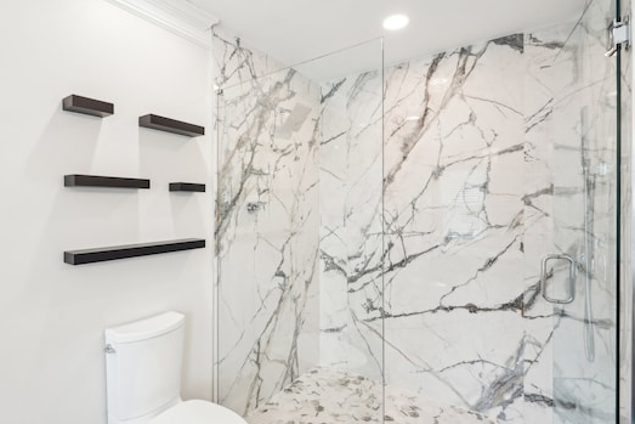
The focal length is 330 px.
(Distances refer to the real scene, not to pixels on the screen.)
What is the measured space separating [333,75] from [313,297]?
1.38m

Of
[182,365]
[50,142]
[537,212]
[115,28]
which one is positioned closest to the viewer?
[50,142]

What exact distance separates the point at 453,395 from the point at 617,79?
217 cm

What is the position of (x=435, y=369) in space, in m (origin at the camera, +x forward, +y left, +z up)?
(2.44, -0.86, -1.17)

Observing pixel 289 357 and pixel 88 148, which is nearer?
pixel 88 148

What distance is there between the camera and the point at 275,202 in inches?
84.4

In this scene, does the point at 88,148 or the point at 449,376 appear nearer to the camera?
the point at 88,148

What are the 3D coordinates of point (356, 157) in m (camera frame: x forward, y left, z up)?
(1.89, -0.22, 0.31)

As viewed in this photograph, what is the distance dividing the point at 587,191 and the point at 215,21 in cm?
209

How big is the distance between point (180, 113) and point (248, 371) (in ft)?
5.47

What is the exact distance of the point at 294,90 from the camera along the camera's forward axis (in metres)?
2.09

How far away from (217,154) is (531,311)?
2.25m

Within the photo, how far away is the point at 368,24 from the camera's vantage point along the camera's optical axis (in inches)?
81.7

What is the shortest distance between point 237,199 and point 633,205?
5.89 ft

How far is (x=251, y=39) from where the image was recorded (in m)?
2.21

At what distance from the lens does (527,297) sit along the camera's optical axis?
2175 millimetres

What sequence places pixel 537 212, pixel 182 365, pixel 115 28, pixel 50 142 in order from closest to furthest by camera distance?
pixel 50 142, pixel 115 28, pixel 182 365, pixel 537 212

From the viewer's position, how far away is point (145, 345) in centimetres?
144

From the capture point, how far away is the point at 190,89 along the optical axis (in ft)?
6.15

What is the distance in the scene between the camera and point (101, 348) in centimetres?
143

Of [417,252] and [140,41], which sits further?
[417,252]

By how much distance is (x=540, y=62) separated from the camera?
2.16m

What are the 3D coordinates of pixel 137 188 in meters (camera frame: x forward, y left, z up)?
(1.54, 0.87, 0.11)
